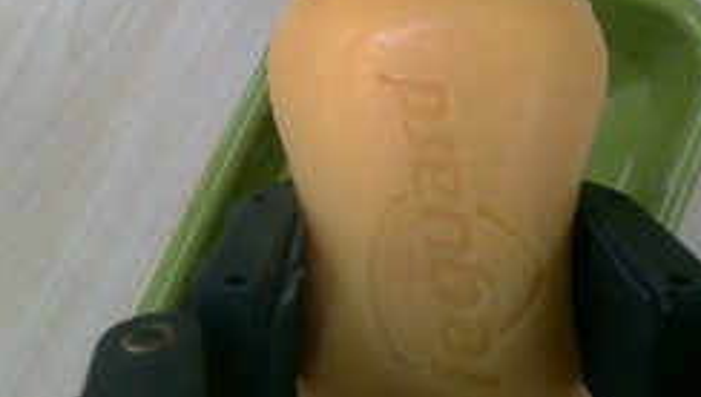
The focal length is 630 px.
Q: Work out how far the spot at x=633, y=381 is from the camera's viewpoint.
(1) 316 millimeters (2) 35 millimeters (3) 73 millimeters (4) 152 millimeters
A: 3
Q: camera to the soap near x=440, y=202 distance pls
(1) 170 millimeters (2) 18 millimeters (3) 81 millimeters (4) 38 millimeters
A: 3
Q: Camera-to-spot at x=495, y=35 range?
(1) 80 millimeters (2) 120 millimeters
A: 1
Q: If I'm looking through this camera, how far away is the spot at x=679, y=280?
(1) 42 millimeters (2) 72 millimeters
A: 2
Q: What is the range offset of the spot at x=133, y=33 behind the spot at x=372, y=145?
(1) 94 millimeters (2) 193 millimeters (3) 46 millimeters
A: 1
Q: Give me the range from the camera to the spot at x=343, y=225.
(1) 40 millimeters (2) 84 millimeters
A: 2
